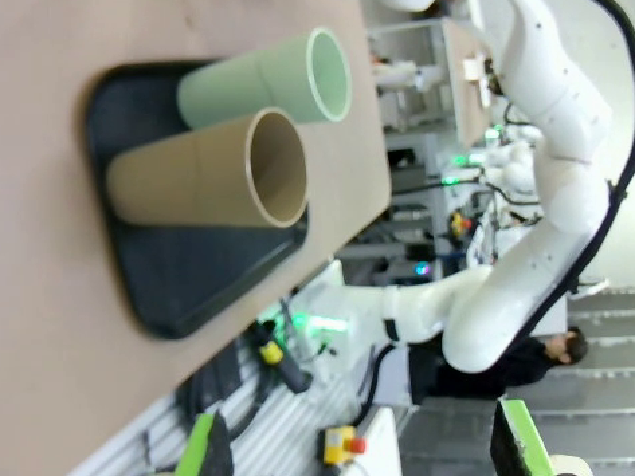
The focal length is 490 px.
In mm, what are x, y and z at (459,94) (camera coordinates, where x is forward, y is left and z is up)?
(2021, -620, 630)

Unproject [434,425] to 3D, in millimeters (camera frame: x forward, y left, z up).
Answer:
(4058, -1039, -1667)

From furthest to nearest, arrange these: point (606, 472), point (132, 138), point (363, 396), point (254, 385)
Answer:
point (606, 472) > point (363, 396) > point (254, 385) > point (132, 138)

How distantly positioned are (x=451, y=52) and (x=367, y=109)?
1208 mm

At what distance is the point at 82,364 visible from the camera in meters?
0.36

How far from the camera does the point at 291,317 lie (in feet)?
3.10

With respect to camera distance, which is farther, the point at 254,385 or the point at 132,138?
the point at 254,385

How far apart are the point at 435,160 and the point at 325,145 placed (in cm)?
154.8

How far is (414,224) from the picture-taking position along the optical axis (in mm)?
2574

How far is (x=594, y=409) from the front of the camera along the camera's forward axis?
3574 millimetres

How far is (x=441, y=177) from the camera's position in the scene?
2.23 meters

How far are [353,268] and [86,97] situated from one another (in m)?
2.60

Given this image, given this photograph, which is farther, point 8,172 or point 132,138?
point 132,138

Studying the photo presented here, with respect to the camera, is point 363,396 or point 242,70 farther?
point 363,396

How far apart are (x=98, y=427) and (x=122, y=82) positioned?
0.31m

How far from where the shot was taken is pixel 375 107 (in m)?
0.99

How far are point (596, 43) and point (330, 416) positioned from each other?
4.98m

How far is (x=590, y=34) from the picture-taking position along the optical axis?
4284 millimetres

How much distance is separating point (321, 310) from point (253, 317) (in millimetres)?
414

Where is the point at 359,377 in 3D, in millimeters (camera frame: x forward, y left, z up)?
(1249, -109, -366)

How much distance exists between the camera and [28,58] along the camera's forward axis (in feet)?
1.05

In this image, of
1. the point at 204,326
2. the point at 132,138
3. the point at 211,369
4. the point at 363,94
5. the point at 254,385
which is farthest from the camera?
the point at 363,94

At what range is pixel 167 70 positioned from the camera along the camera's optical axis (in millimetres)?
452
